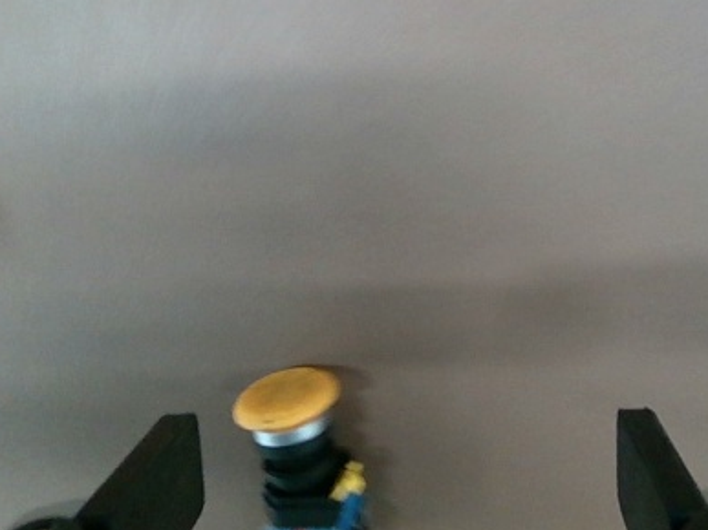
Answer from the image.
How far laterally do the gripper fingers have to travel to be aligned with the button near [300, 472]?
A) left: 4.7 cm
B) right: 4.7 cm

A)

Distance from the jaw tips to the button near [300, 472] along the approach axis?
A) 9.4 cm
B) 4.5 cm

A)

